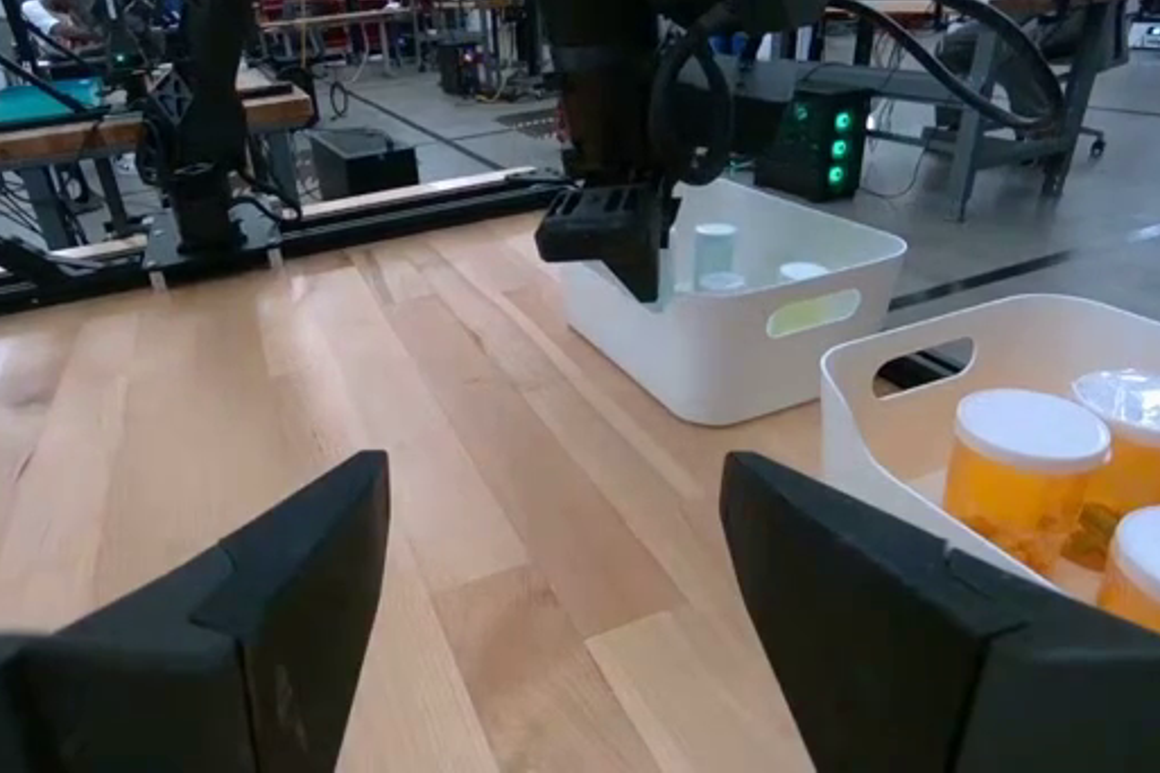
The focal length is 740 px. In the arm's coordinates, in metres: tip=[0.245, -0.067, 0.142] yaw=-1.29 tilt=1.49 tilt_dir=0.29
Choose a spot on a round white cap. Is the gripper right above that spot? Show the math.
Round white cap: pixel (1152, 407)
Going straight down, the gripper lands: below the picture
Offset right in the picture ≈ 0.220 m
Offset up in the picture ≈ 0.139 m
Picture right, in the arm's axes = (cos(yaw), sin(yaw)) = (cos(-1.29), sin(-1.29)) = (0.277, -0.961)
Picture up, in the arm's axes = (-sin(yaw), cos(yaw)) = (0.961, 0.277)
Move = offset right × picture right + offset up × picture up = 0.220 × (0.277, -0.961) + 0.139 × (0.961, 0.277) = (0.195, -0.173) m
Goal = tip + move = (0.245, -0.067) + (0.195, -0.173) = (0.440, -0.240) m
Distance to move = √(0.195² + (-0.173)²) = 0.261 m
Lined up (within 0.02 m)? 0.261 ≥ 0.02, so no
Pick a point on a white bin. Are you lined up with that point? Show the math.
White bin: pixel (695, 344)
Going straight down, the gripper lands: below the picture
Offset right in the picture ≈ 0.083 m
Offset up in the picture ≈ 0.249 m
Picture right, in the arm's axes = (cos(yaw), sin(yaw)) = (cos(-1.29), sin(-1.29)) = (0.277, -0.961)
Picture up, in the arm's axes = (-sin(yaw), cos(yaw)) = (0.961, 0.277)
Move = offset right × picture right + offset up × picture up = 0.083 × (0.277, -0.961) + 0.249 × (0.961, 0.277) = (0.262, -0.011) m
Goal = tip + move = (0.245, -0.067) + (0.262, -0.011) = (0.507, -0.078) m
Distance to move = √(0.262² + (-0.011)²) = 0.262 m
Lined up (within 0.02 m)? 0.262 ≥ 0.02, so no
